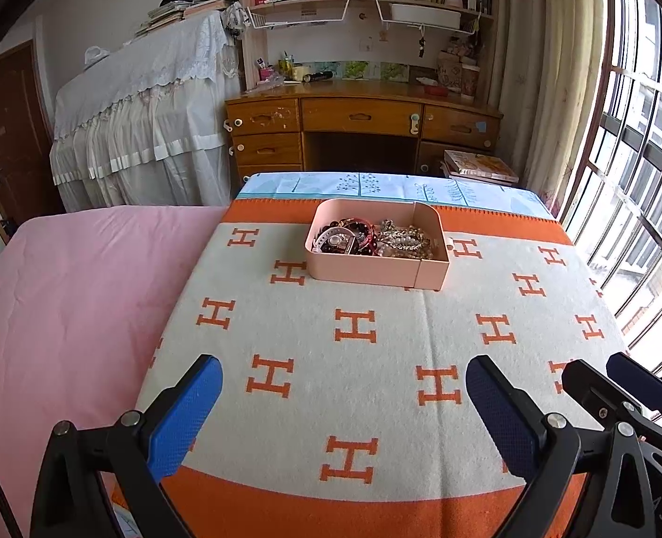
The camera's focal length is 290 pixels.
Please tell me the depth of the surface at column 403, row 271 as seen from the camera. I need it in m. Around 0.341m
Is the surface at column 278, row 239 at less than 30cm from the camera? No
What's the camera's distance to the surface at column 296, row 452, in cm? Around 22.4cm
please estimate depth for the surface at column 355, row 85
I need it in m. Around 1.162m
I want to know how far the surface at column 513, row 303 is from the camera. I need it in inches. Around 13.0in
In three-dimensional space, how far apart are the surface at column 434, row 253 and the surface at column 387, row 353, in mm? Around 161mm
